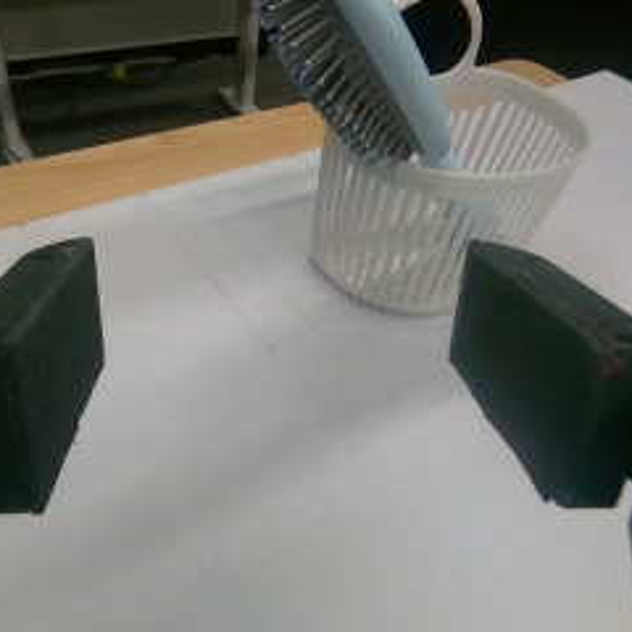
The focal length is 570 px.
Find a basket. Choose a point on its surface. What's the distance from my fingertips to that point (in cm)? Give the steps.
Where the fingertips would meet: pixel (276, 291), depth: about 10.8 cm
Basket: pixel (398, 219), depth: about 27.0 cm
Ahead = object depth - fingertip depth = 27.0 - 10.8 = 16.2 cm
Right of the fingertips: about 6.5 cm
Down from the fingertips: about -4.1 cm
Distance = sqrt(ahead^2 + right^2 + down^2) = sqrt(16.2^2 + 6.5^2 + (-4.1)^2) = 17.9 cm
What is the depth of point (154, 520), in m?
0.22
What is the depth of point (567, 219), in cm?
39.9
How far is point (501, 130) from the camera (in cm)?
33.8
